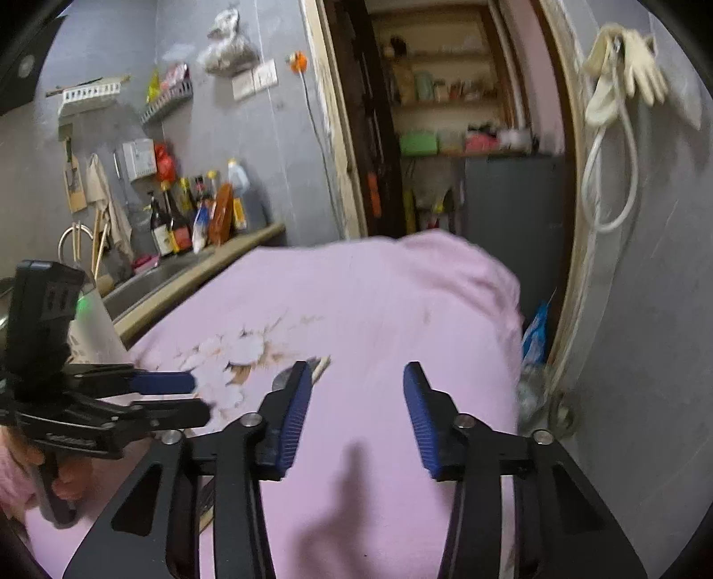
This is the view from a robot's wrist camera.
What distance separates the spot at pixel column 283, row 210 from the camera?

~32.9 in.

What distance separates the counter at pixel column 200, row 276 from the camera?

~22.1 in.

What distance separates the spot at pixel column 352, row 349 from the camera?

~9.9 in.

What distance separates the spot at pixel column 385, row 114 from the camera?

~52.2 in.

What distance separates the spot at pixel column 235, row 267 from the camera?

~20.4 in.

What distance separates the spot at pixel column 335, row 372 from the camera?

~9.0 in.

